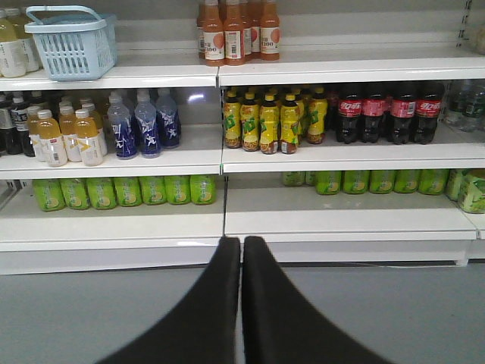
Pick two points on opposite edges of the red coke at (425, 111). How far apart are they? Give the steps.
Real size ~ 7.6 cm
Opposite edges: (416, 110), (439, 114)
Apparent size = sqrt((439 - 416)**2 + (114 - 110)**2) = 23 px
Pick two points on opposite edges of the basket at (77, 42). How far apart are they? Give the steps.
Real size ~ 24.8 cm
Opposite edges: (36, 43), (115, 42)
Apparent size = sqrt((115 - 36)**2 + (43 - 42)**2) = 79 px
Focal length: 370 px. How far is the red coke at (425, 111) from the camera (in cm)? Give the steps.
Distance = focal length * real size / apparent size = 370 * 7.6 / 23 = 122.3 cm
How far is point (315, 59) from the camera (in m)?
1.265
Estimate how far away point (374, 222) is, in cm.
136.3
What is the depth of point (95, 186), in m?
1.423
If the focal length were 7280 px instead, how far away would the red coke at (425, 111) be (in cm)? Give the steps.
Distance = focal length * real size / apparent size = 7280 * 7.6 / 23 = 2405.6 cm
